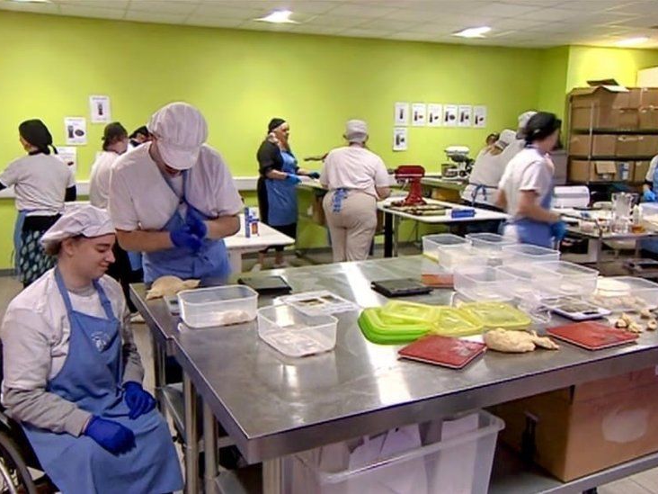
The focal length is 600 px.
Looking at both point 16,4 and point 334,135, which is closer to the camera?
point 16,4

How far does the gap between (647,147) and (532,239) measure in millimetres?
5286

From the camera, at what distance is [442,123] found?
25.6ft

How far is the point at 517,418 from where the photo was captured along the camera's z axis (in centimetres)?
174

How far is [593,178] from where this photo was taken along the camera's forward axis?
7450 mm

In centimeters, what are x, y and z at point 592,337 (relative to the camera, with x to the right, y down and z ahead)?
(69, 24, 155)

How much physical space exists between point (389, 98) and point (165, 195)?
18.3 feet

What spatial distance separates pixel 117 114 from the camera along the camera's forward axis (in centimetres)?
637

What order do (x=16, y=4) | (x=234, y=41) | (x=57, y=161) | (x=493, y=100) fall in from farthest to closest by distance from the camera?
(x=493, y=100) → (x=234, y=41) → (x=16, y=4) → (x=57, y=161)

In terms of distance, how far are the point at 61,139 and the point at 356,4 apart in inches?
130

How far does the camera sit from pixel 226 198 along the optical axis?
8.12 ft

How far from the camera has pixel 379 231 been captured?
20.8ft

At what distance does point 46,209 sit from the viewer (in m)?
4.14

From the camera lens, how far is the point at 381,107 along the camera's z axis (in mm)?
7456

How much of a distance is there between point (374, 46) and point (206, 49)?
2055 millimetres

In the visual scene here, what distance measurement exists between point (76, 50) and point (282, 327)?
5.57 m

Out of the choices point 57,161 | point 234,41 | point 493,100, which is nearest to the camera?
point 57,161

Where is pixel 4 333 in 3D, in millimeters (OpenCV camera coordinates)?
(-875, 232, 1628)

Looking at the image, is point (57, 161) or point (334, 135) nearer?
point (57, 161)

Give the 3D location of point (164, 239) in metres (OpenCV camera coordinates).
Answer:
(-0.63, -0.03, 2.31)

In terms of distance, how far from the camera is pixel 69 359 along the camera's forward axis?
170 centimetres

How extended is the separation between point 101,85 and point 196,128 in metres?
4.65

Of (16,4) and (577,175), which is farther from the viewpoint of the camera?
(577,175)
